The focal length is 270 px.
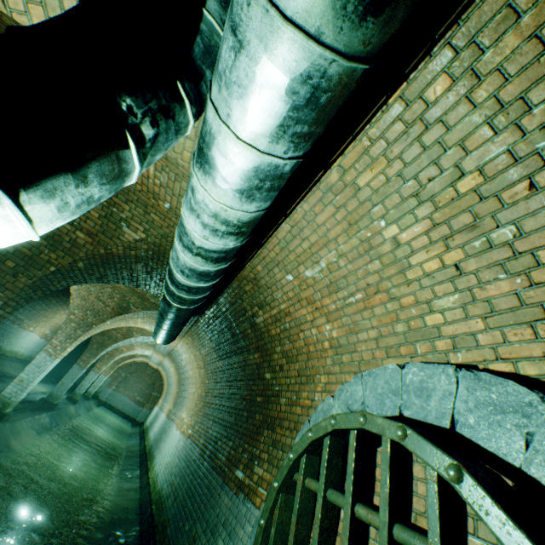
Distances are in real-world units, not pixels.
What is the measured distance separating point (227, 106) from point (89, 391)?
25.0 meters

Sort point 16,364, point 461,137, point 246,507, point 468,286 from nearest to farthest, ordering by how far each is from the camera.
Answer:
point 461,137
point 468,286
point 246,507
point 16,364

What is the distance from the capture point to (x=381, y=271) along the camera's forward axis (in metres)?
2.37

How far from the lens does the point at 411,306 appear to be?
2178 mm

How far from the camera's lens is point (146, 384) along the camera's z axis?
26.1 meters

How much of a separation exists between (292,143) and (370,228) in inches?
50.8

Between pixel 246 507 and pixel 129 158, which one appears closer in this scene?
pixel 129 158

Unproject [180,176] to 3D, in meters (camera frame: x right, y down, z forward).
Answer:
(-1.10, -1.15, 3.26)

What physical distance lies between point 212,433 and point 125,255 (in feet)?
14.9

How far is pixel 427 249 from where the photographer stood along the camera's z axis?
6.52ft

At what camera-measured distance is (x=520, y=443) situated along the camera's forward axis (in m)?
1.30

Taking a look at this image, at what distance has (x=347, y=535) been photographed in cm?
162

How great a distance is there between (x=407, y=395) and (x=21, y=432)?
1105cm

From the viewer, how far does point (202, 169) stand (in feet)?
5.36

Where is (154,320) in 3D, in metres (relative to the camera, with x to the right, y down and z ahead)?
(-4.18, 1.70, 9.65)

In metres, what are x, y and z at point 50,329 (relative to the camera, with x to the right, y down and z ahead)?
(-15.70, 4.07, 19.28)

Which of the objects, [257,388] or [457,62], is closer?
[457,62]

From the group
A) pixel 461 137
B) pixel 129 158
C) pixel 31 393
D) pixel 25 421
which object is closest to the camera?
pixel 129 158

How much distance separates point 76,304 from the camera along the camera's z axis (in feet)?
28.2

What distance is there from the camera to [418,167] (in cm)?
185

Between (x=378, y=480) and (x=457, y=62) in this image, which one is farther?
(x=378, y=480)

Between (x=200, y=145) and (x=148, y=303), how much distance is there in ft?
25.4

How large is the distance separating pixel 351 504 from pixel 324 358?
1.59 meters
